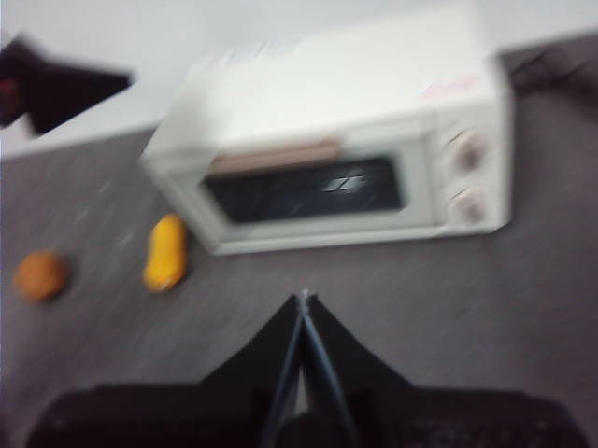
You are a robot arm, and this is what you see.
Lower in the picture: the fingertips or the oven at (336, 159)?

the fingertips

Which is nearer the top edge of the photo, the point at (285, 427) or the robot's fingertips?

the robot's fingertips

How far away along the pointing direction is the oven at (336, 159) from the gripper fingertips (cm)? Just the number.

27

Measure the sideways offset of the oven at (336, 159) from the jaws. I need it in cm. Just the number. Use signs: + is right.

3

